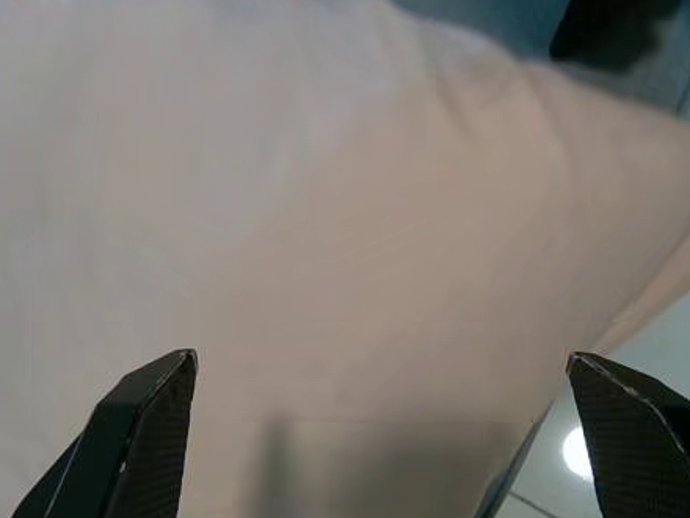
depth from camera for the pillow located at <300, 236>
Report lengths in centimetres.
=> Somewhere near 22.3 centimetres.
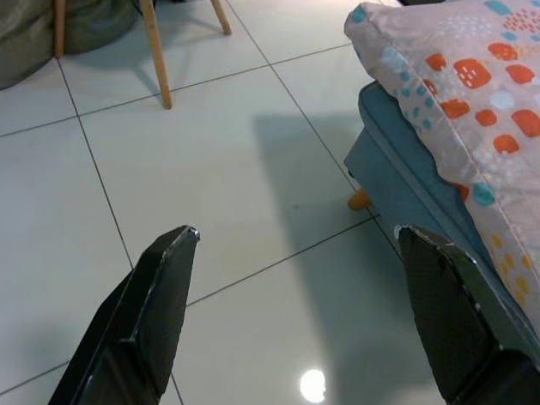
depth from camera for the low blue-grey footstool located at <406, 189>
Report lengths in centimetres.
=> Somewhere near 58.9 centimetres.
